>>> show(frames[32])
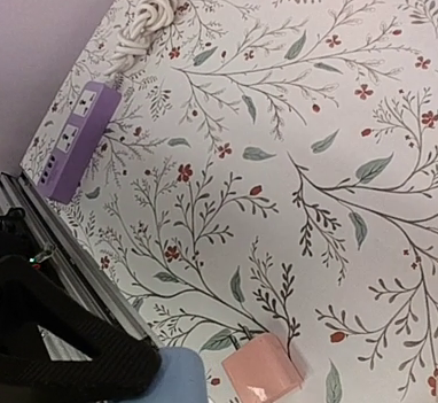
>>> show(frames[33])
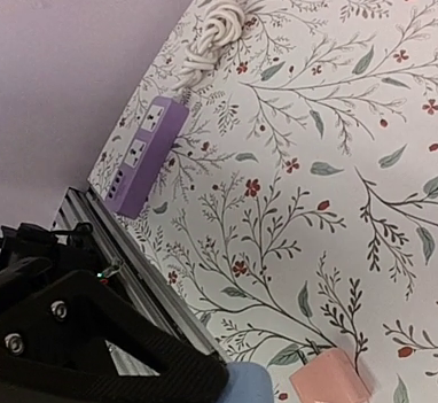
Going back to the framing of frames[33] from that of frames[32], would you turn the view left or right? left
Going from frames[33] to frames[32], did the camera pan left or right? right
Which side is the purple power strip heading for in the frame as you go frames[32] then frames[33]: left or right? right
